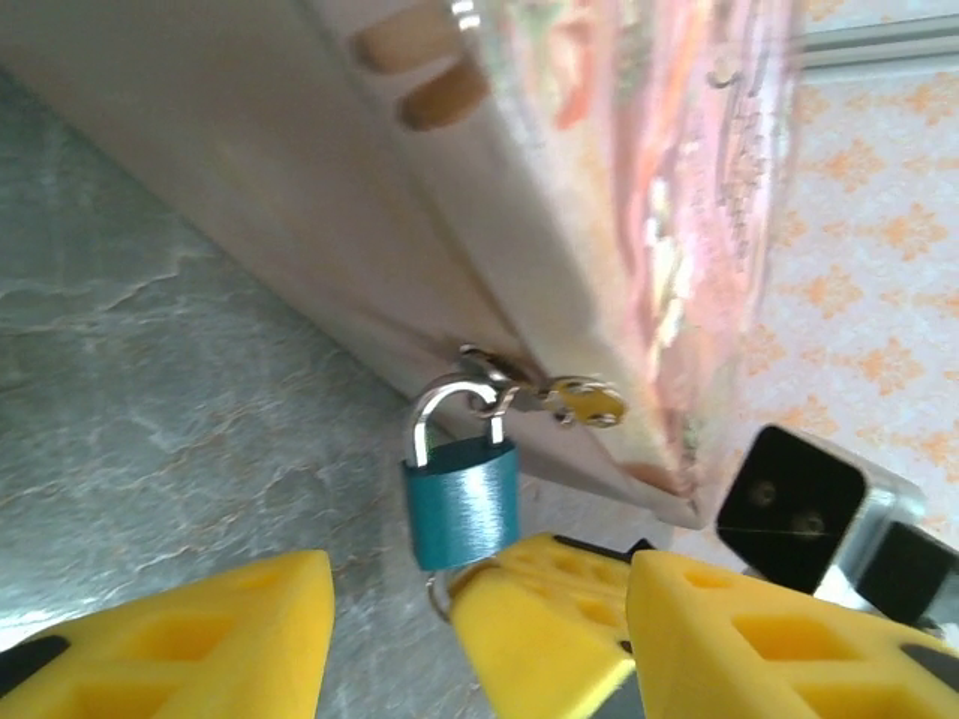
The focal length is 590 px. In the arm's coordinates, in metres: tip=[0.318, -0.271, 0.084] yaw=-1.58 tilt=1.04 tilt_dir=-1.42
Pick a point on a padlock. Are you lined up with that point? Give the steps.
Padlock: pixel (462, 507)
Going straight down, the gripper lands at: (200, 470)
Offset right in the picture ≈ 0.020 m
Offset up in the picture ≈ -0.003 m
Picture right, in the arm's axes = (cos(yaw), sin(yaw)) = (cos(-1.58), sin(-1.58)) = (-0.009, -1.000)
Picture up, in the arm's axes = (-sin(yaw), cos(yaw)) = (1.000, -0.009)
Move = offset right × picture right + offset up × picture up = 0.020 × (-0.009, -1.000) + (-0.003) × (1.000, -0.009) = (-0.003, -0.020) m
Goal = tip + move = (0.318, -0.271) + (-0.003, -0.020) = (0.315, -0.291) m
Length of the move = √((-0.003)² + (-0.020)²) = 0.02022 m
Lined up (within 0.02 m)? 0.02022 ≥ 0.02, so no
